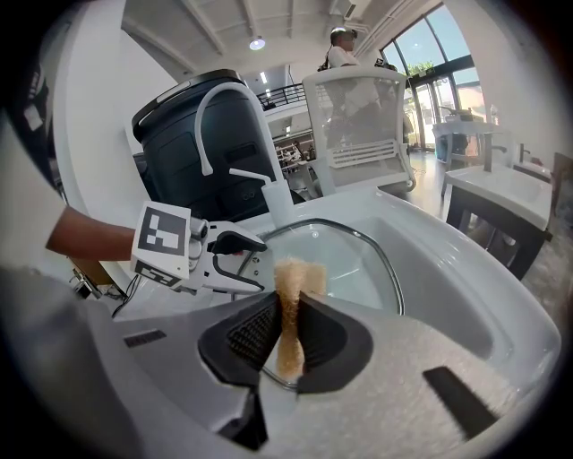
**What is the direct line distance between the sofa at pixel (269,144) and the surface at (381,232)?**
I can't spot any sofa.

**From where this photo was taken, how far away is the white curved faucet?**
It's about 10.5 inches away.

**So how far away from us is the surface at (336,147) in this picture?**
20.1 inches.

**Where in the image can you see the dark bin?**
(178,151)

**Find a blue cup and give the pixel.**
I'd need a view that shows the blue cup, and this one doesn't.

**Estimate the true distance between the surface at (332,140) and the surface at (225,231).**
Straight line: 21.1 inches.

